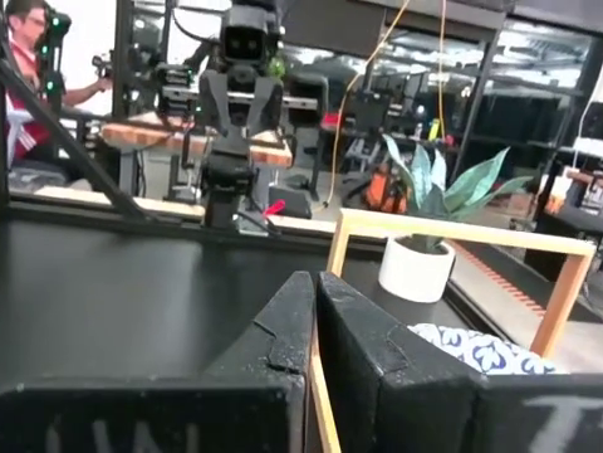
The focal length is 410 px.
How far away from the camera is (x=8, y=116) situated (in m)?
0.625

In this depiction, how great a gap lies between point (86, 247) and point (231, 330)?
0.991 ft

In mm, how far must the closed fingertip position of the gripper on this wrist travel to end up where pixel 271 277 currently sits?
528

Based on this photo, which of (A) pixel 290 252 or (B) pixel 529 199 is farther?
(B) pixel 529 199

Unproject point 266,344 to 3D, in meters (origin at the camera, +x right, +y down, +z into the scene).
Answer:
(-0.006, 0.019, 0.068)

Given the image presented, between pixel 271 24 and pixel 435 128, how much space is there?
4371 mm

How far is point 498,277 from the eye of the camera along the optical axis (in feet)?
12.157

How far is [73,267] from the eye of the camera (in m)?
0.546

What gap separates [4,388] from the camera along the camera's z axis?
0.326 meters

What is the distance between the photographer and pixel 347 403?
7.6 cm

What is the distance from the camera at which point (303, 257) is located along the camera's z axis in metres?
0.734

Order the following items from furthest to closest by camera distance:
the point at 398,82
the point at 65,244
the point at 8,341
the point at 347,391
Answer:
the point at 398,82
the point at 65,244
the point at 8,341
the point at 347,391

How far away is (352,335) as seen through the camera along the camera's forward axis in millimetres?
71

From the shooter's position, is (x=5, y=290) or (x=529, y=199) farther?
(x=529, y=199)

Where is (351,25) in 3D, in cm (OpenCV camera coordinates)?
(47.0, -191.5, 395.0)

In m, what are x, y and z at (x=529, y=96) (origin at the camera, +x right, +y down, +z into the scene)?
(2.459, -1.404, 4.538)

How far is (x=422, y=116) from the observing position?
4.447 metres

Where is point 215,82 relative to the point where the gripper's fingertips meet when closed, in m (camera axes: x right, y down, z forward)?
(-0.094, -0.167, 0.309)

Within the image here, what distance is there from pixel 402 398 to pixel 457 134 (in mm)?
4965

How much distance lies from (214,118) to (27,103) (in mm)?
405

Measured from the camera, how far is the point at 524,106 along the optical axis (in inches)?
179.11

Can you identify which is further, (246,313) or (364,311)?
(246,313)

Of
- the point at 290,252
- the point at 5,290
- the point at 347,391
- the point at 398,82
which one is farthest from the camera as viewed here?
the point at 398,82

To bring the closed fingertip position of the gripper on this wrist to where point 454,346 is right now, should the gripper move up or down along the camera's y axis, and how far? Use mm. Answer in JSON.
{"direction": "down", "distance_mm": 96}

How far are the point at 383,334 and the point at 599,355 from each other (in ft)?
10.377

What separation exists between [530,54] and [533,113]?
24.22 inches

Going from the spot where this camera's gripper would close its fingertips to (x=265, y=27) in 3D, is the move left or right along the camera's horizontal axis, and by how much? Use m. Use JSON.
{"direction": "left", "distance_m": 0.043}
